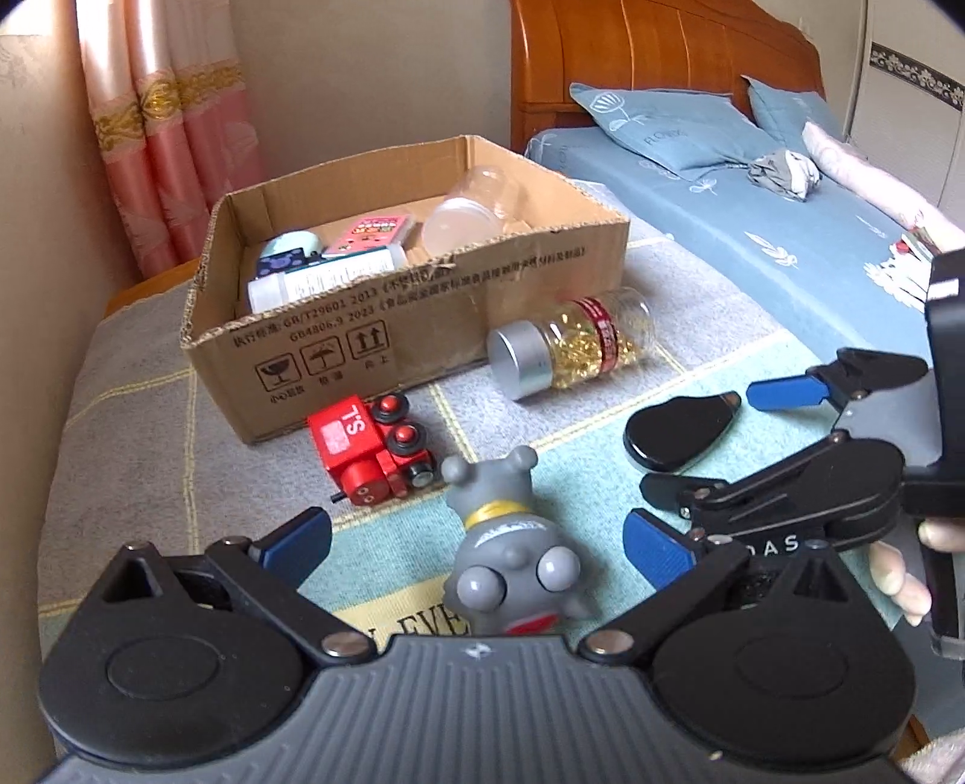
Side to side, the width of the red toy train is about 0.050 m.
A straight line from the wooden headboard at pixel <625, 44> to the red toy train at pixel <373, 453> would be 1.409 m long.
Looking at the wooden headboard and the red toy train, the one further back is the wooden headboard.
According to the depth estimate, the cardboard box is 0.228 m from the camera.
